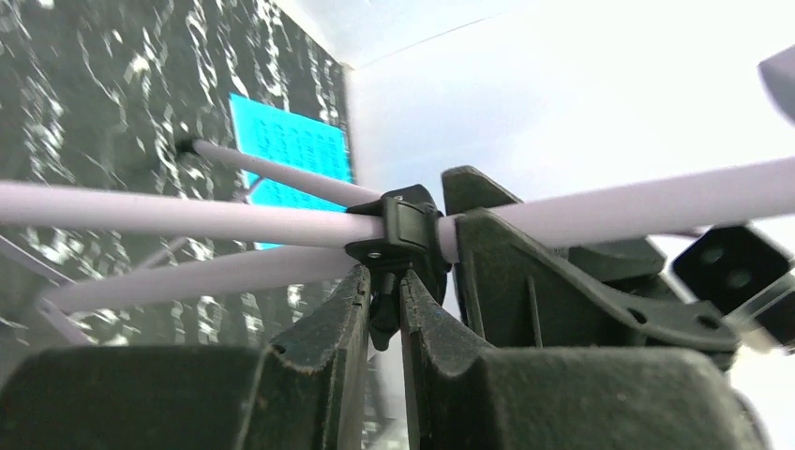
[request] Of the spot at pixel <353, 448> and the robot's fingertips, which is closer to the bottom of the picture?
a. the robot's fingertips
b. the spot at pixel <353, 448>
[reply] b
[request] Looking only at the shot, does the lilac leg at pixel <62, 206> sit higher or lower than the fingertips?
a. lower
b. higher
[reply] b
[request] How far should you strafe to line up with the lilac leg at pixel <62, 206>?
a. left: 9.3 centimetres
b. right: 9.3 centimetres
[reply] a
